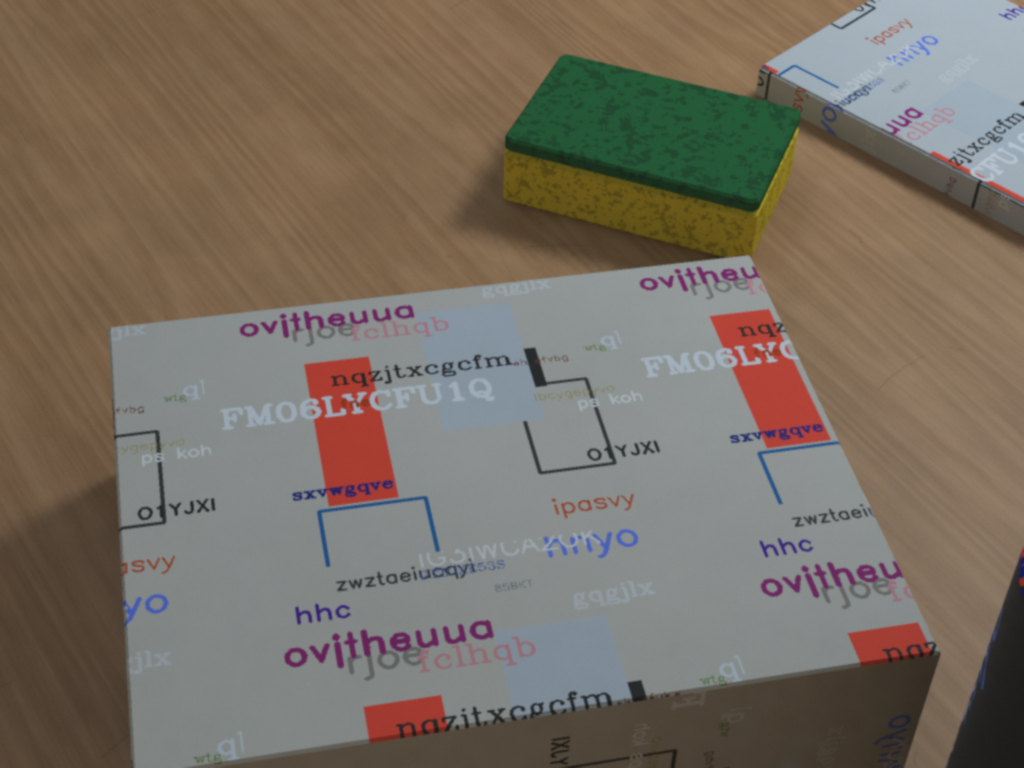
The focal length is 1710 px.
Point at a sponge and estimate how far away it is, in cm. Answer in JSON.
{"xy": [651, 156], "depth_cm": 64.7}
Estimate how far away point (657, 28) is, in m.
0.77
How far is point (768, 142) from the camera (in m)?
0.66
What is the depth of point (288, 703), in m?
0.42
